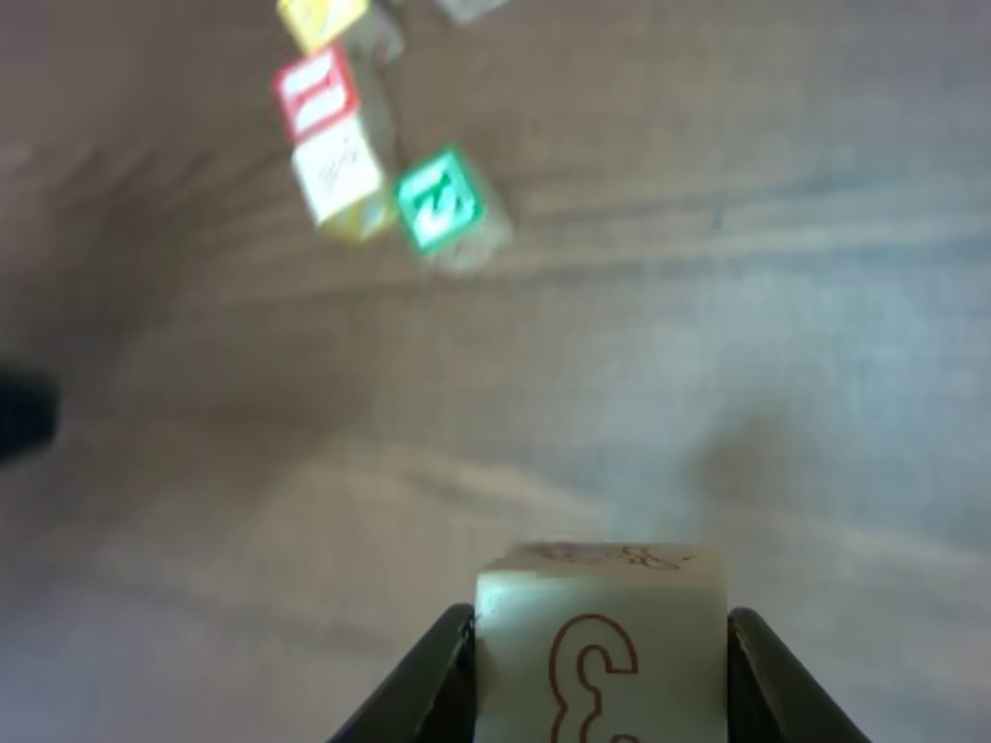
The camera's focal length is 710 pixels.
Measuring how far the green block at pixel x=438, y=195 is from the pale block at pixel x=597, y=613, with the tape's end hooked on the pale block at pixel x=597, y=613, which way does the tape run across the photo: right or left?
left
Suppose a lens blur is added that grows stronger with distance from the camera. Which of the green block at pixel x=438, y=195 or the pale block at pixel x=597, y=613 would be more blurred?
the green block
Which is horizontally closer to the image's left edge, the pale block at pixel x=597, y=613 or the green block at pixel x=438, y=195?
the green block
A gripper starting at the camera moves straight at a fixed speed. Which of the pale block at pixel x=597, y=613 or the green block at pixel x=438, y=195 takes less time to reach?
the pale block
